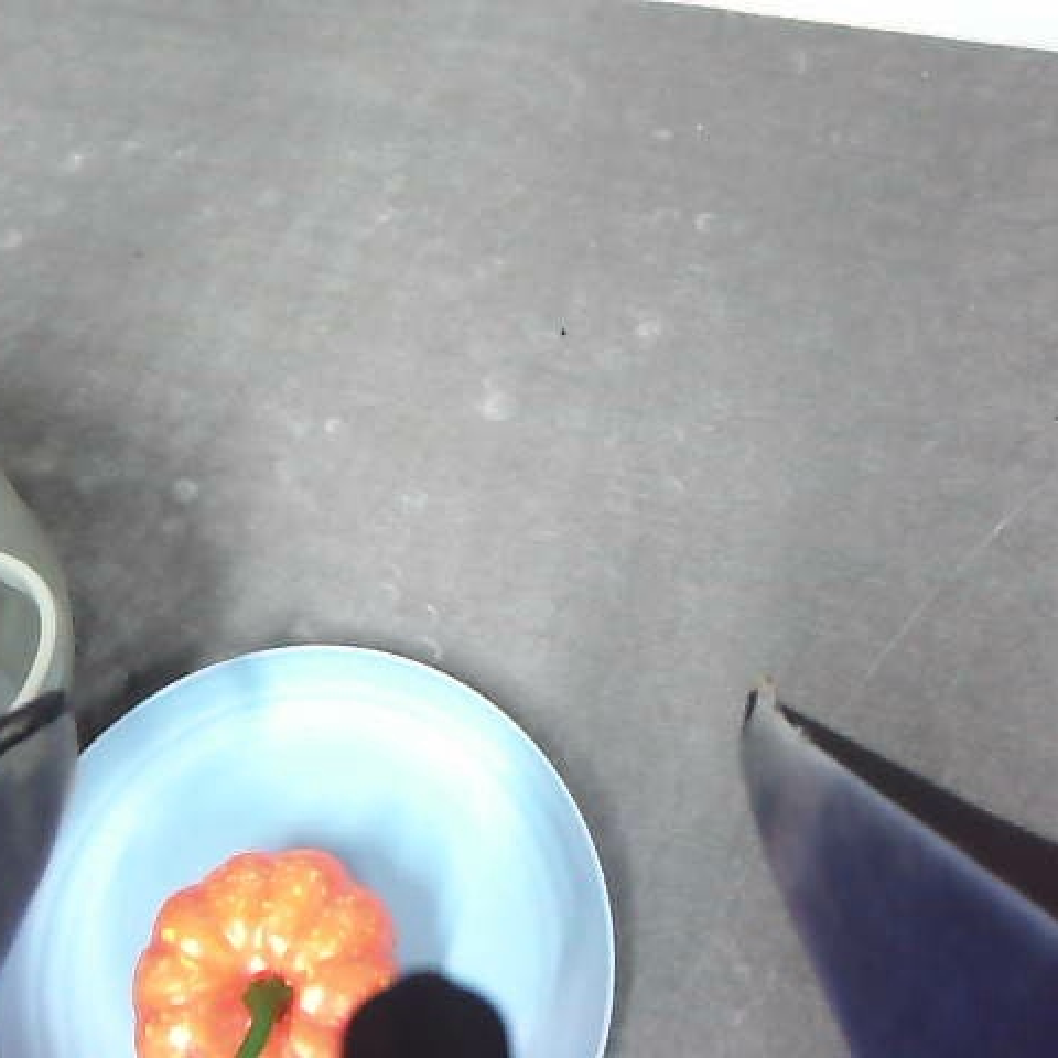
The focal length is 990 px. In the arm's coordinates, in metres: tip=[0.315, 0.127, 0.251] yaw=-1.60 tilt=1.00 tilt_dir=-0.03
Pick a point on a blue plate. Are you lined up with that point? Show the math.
Blue plate: pixel (344, 750)
Where the gripper would land if it went straight down: (404, 1018)
Error right in the image ≈ -0.023 m
Error up in the image ≈ 0.090 m
Image right, in the arm's axes = (cos(yaw), sin(yaw)) = (cos(-1.60), sin(-1.60)) = (-0.029, -1.000)
Image up, in the arm's axes = (-sin(yaw), cos(yaw)) = (1.000, -0.029)
Move = error right × image right + error up × image up = -0.023 × (-0.029, -1.000) + 0.090 × (1.000, -0.029) = (0.091, 0.020) m
Target = tip + move = (0.315, 0.127) + (0.091, 0.020) = (0.406, 0.147) m
Length of the move = √(0.091² + 0.020²) = 0.093 m
Lined up (within 0.02 m)? 0.093 ≥ 0.02, so no
